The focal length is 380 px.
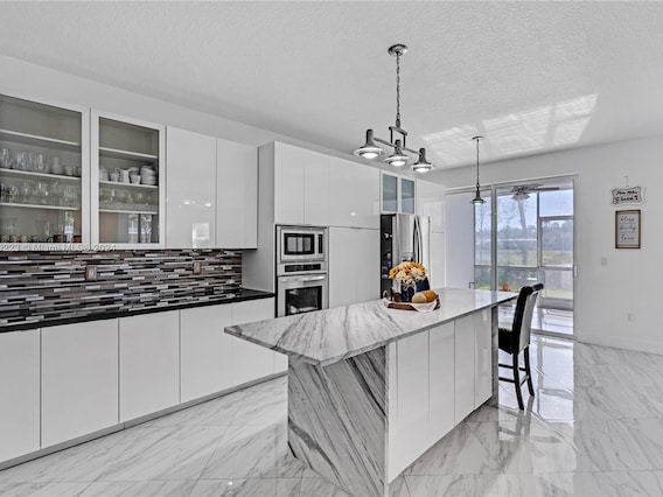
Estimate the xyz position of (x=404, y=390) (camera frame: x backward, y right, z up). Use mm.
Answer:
(-2019, 388, -753)

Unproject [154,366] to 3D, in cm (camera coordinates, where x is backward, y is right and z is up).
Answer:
(-285, -130, -88)

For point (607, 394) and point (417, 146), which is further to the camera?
point (417, 146)

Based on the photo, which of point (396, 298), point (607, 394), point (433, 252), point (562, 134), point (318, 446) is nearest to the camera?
point (318, 446)

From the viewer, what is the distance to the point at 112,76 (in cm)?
301

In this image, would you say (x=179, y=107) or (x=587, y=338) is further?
(x=587, y=338)

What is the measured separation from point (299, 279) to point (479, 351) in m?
1.79

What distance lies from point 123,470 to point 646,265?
5565mm

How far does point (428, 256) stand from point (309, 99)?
9.05 feet

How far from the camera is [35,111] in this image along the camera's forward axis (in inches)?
103

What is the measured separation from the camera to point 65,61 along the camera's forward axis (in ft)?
9.15

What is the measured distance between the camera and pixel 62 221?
8.92 ft

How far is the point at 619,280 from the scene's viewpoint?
4683 millimetres

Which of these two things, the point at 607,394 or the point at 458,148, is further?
the point at 458,148

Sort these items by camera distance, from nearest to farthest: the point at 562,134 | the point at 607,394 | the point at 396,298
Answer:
1. the point at 396,298
2. the point at 607,394
3. the point at 562,134

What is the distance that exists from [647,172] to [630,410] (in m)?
3.06

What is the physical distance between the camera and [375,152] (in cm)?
241

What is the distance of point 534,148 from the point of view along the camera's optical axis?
4.98 meters

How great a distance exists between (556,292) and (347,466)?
4.54 meters

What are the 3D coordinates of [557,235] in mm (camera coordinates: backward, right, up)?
(-5256, 3150, 185)

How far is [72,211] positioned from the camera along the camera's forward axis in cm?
275

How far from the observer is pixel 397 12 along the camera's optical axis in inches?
84.8

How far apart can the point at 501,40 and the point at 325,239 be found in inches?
92.5
